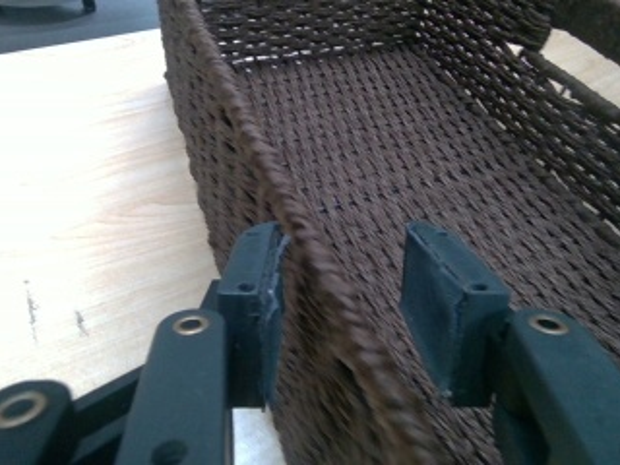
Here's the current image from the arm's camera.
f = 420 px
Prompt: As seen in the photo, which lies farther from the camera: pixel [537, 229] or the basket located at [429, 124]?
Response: basket located at [429, 124]

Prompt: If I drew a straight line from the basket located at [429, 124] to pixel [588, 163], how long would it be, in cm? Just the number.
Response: 11.3

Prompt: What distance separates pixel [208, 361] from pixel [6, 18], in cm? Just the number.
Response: 203.5

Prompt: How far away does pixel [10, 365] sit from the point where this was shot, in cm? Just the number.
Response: 19.5

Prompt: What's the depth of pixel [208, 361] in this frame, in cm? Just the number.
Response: 6.1

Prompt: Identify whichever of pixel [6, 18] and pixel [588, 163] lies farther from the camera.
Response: pixel [6, 18]

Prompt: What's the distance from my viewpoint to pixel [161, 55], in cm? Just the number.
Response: 39.9

